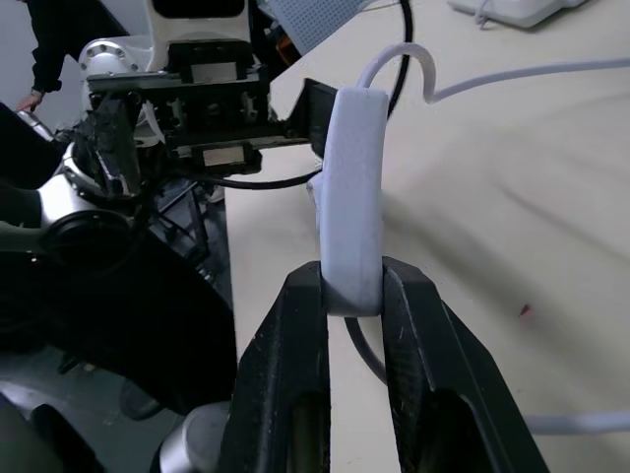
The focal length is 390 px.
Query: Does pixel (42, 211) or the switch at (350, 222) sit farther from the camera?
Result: I think pixel (42, 211).
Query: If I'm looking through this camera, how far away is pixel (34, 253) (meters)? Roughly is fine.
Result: About 0.32 meters from the camera.
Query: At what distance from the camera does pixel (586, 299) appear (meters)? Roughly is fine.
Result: Looks like 0.16 meters.
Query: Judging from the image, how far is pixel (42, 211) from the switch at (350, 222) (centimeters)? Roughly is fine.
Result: My estimate is 31 centimeters.
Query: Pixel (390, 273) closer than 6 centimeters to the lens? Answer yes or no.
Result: no
